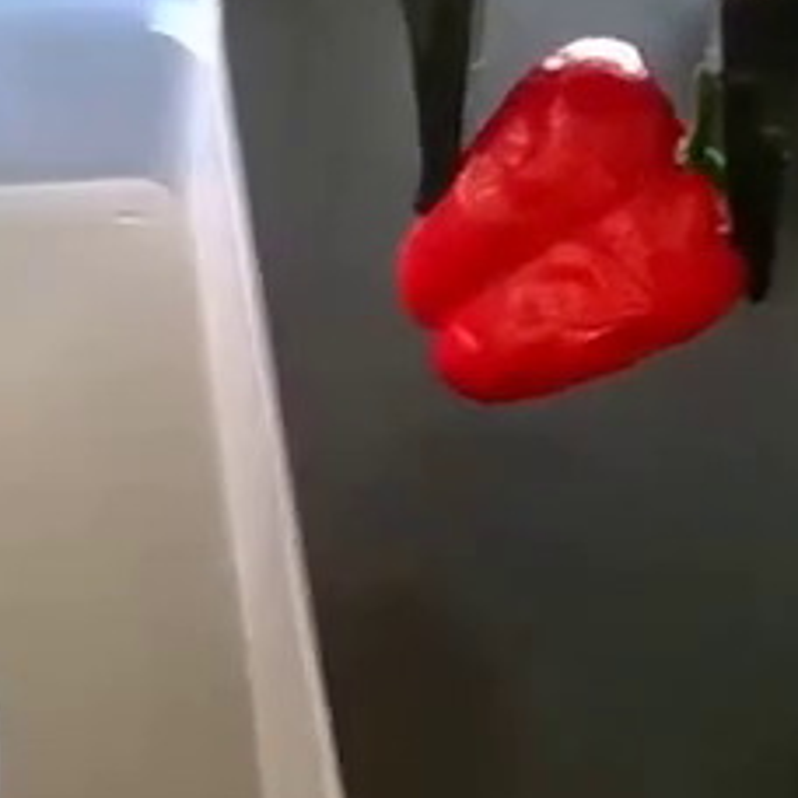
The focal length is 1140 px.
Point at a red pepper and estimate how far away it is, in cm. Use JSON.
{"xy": [575, 271], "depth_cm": 23.0}
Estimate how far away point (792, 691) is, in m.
0.272
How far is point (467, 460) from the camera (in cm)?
29.8
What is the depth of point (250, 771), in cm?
25.2
